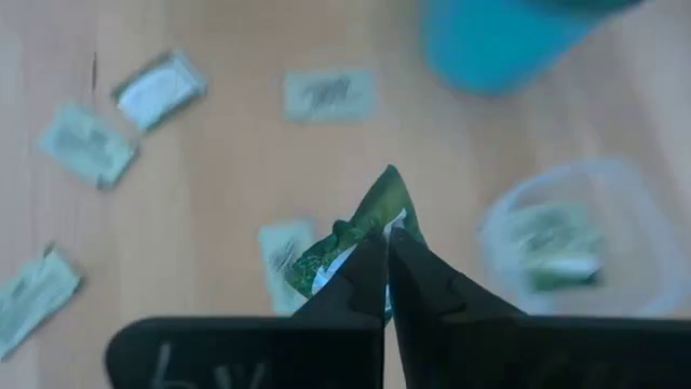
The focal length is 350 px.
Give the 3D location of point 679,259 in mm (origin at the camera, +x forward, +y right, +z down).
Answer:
(231, 224, 44)

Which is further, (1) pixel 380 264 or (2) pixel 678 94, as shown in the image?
(2) pixel 678 94

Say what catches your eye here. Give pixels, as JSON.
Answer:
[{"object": "clear cup", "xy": [571, 238]}]

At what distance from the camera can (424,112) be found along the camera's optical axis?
0.783ft

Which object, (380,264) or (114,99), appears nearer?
(380,264)

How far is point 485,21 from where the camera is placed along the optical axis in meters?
0.182

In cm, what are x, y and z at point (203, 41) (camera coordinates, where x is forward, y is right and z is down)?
(23.7, -9.5, -10.4)

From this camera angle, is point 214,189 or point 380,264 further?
point 214,189

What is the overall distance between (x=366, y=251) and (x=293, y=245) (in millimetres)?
135

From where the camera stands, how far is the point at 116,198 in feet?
0.698

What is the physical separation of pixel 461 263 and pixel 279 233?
0.115 metres

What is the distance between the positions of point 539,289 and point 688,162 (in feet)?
0.482

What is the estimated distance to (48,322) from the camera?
0.197m

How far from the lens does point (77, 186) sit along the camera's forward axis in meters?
0.212

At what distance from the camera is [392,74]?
243 mm

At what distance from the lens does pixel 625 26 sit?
26.3 centimetres

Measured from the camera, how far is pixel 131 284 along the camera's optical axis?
8.03 inches

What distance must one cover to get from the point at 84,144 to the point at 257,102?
110 mm
